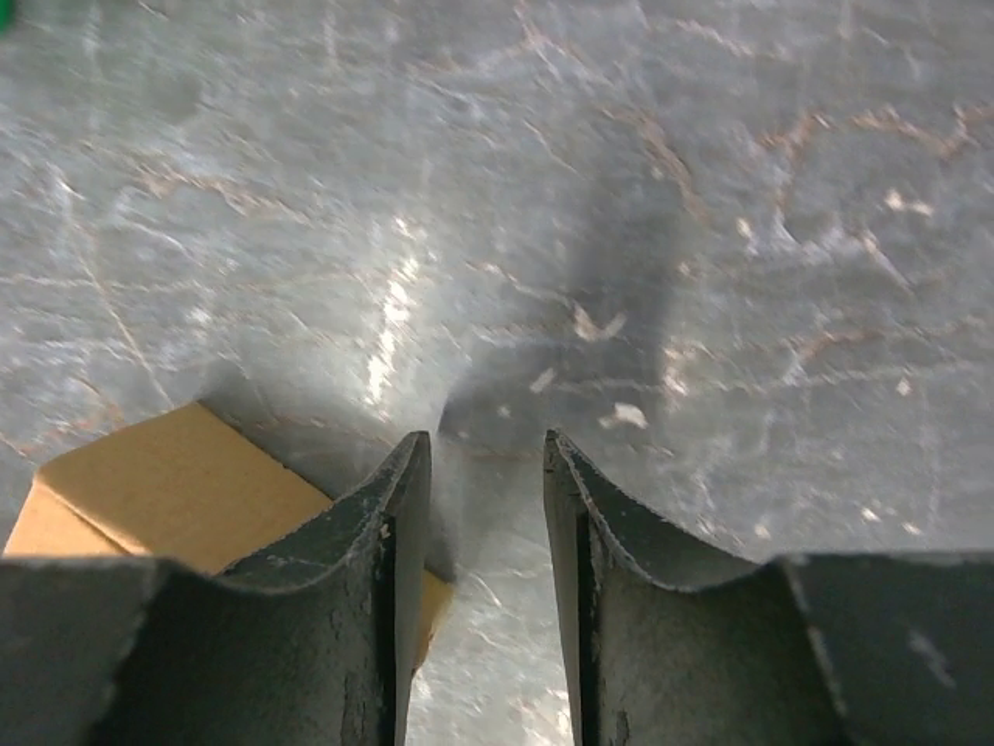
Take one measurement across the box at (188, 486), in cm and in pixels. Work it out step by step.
Real span ≈ 6.8 cm
Endpoints: (37, 473), (327, 499)
Apparent span = √((327 - 37)² + (499 - 473)²) = 291 px
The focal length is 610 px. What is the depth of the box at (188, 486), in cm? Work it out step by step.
Distance from the camera = focal length × real span / apparent span = 610 × 6.8 / 291 = 14.3 cm
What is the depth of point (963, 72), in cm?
12.3
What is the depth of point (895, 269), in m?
0.13
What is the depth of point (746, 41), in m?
0.13
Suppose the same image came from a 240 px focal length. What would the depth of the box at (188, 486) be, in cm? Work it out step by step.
Distance from the camera = focal length × real span / apparent span = 240 × 6.8 / 291 = 5.6 cm
